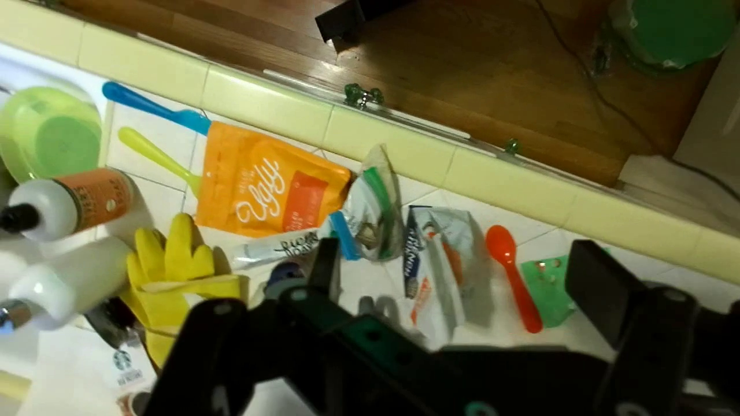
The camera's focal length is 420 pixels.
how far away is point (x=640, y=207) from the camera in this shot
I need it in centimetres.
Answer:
roughly 49.8 cm
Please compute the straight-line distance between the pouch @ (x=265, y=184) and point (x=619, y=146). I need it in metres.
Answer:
roughly 1.252 m
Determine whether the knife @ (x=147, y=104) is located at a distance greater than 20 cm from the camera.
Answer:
yes
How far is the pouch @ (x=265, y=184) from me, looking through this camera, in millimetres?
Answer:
roughly 492 mm
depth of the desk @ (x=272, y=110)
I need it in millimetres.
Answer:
roughly 496 mm
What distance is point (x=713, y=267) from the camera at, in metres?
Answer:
roughly 0.508 m
